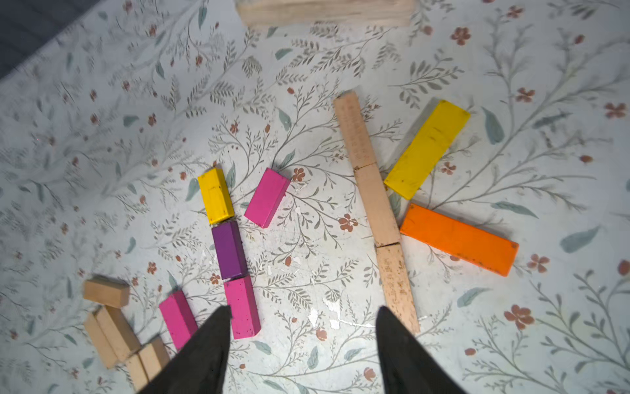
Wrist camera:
Which way, right or left in the camera view, would the yellow block at x=445, y=123 need to slide to close the horizontal gap with the purple wooden block at x=228, y=245?
Answer: left
Once the photo is flipped top to bottom, which side of the frame holds the yellow block at x=445, y=123, left or right?
Answer: right
If this photo were flipped horizontally, would the orange block at x=460, y=240 appear on the right or left side of the gripper?
Answer: left
If the image were mirrored left to right before planning, on which side, left or right, would the orange block at x=460, y=240 appear?
Answer: left
